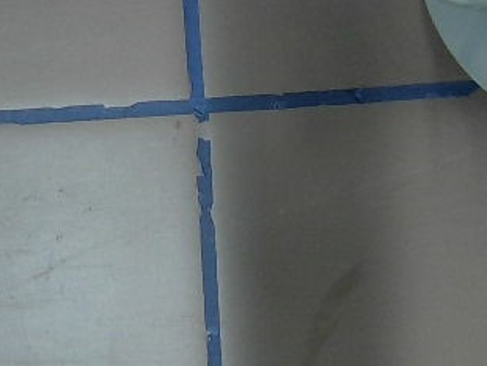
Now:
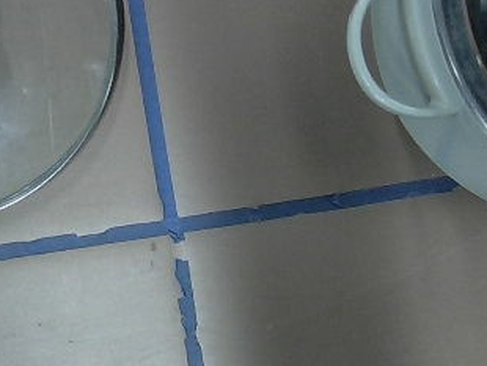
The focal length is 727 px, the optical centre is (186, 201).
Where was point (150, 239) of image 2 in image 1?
[175, 116]
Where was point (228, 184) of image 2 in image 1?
[256, 69]
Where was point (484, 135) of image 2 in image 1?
out of view
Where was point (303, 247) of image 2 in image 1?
[322, 137]
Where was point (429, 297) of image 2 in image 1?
[435, 195]
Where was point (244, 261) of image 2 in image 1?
[263, 146]
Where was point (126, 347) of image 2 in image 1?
[142, 219]
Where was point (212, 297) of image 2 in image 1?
[230, 178]
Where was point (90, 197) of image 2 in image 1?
[120, 69]
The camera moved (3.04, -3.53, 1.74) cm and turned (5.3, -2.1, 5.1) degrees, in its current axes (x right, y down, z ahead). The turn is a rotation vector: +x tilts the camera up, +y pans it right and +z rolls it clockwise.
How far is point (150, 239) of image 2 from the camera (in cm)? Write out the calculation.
Match in image 1: (175, 116)
Lens distortion: small
Corrected for the turn = (175, 116) rotated by (-5.3, 2.1, -5.1) degrees = (197, 184)
Disparity in y = 184 − 239 = -55 px
Pixels from centre = 184 − 201 = -17 px
Depth = (focal length × move down − pixels from centre × move ahead) ÷ disparity = (727 × (-3.53) − (-17) × 1.74) ÷ (-55) = (-2566.31 − (-29.58)) ÷ (-55) = -2536.73 ÷ (-55) = 46.1 cm
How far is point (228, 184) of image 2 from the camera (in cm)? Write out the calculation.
Match in image 1: (256, 69)
Lens distortion: small
Corrected for the turn = (256, 69) rotated by (-5.3, 2.1, -5.1) degrees = (273, 130)
Disparity in y = 130 − 184 = -54 px
Pixels from centre = 130 − 201 = -71 px
Depth = (focal length × move down − pixels from centre × move ahead) ÷ disparity = (727 × (-3.53) − (-71) × 1.74) ÷ (-54) = (-2566.31 − (-123.54)) ÷ (-54) = -2442.77 ÷ (-54) = 45.2 cm
